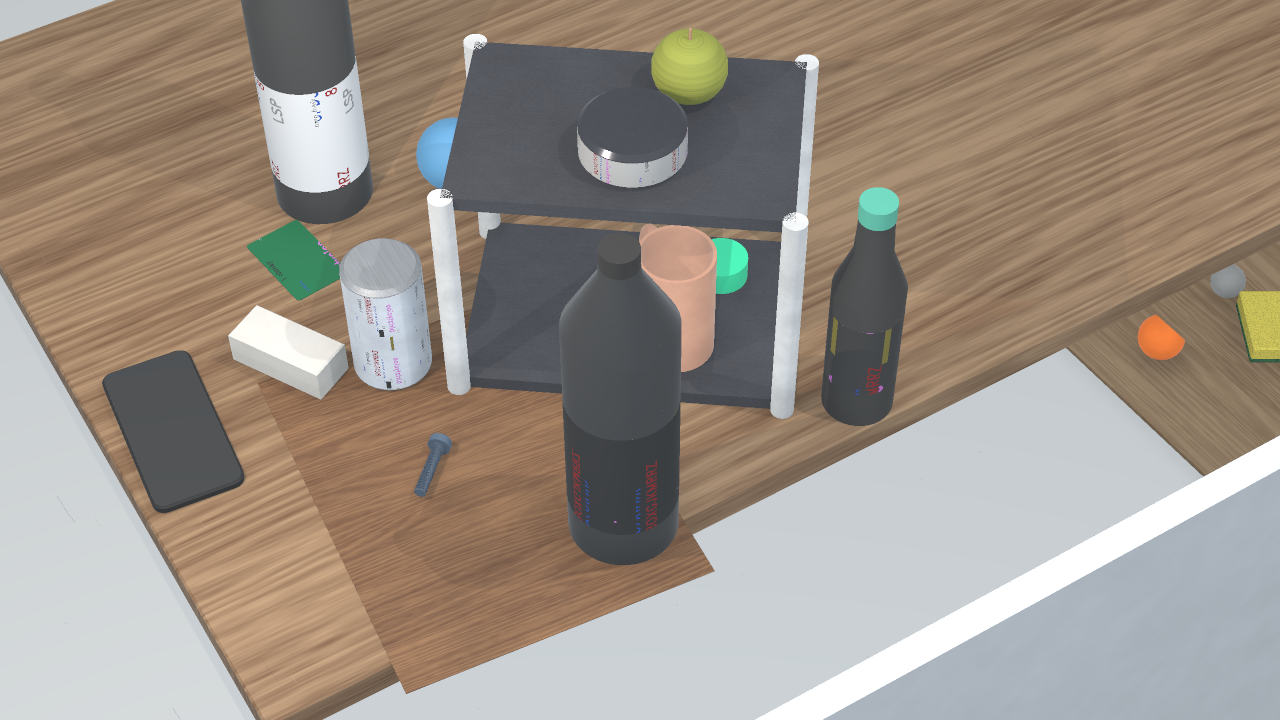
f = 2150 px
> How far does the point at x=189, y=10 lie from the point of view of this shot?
2.13 metres
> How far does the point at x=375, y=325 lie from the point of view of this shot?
1.74 metres
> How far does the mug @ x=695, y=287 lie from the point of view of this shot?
1.73 metres
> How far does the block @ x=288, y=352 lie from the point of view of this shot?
1.79 metres
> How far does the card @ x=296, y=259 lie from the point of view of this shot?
1.91 metres
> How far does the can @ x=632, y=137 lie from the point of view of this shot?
1.63 metres
